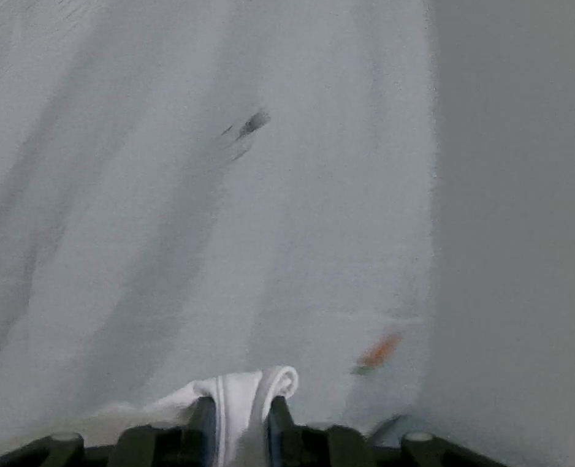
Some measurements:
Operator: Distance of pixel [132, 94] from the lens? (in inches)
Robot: 11.2 inches
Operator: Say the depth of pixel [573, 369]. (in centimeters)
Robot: 35.9 centimeters
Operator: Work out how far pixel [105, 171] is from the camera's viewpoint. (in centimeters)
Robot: 27.9 centimeters
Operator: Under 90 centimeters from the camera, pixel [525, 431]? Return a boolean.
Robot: True
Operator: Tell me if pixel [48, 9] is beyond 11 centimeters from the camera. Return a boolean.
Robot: True
